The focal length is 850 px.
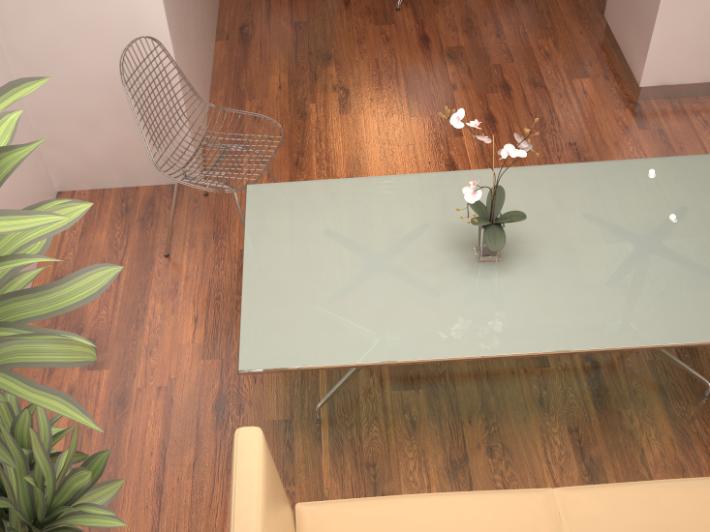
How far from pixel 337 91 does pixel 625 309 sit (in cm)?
250

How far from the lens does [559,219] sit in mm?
3107

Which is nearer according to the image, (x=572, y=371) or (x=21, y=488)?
(x=21, y=488)

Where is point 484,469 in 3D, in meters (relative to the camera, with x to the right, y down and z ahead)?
(0.46, 0.72, 3.00)

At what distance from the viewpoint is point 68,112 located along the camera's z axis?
396 centimetres

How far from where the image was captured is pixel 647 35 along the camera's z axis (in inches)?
174

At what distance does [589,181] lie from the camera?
10.7 feet

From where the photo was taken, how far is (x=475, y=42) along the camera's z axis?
16.8 ft

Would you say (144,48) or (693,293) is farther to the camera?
(144,48)

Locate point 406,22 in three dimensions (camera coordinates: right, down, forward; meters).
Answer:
(0.30, -1.45, 5.31)

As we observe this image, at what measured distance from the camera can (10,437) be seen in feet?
4.95

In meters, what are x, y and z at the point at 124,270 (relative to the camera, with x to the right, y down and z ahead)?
(-1.03, 0.02, 3.82)

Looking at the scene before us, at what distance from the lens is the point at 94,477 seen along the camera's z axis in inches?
61.5

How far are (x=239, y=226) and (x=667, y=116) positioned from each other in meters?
2.26

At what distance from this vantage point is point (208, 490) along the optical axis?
2963mm

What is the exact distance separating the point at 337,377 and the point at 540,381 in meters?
0.78

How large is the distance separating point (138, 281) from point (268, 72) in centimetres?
175

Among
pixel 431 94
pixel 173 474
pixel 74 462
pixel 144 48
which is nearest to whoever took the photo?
pixel 74 462

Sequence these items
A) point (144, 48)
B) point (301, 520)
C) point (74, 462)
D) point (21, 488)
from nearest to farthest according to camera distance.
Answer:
point (21, 488) → point (74, 462) → point (301, 520) → point (144, 48)

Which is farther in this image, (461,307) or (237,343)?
(237,343)

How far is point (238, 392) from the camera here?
129 inches

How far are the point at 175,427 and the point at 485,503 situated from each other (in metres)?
1.30

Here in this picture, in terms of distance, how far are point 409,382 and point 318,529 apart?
39.8 inches
